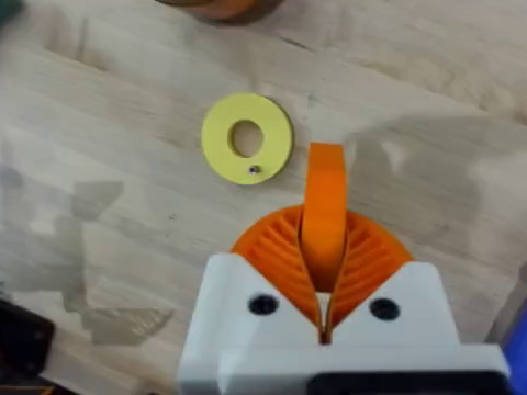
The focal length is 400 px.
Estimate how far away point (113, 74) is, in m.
0.415
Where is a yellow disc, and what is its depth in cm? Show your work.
Location: (238, 108)
Edge pixels: (202, 138), (292, 138)
Span in the image = 292 − 202 = 90 px
True span ≈ 9.0 cm
Depth = focal length × true span / span in the image = 400 × 9.0 / 90 = 40.0 cm
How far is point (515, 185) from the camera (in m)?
0.382
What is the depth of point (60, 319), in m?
0.463
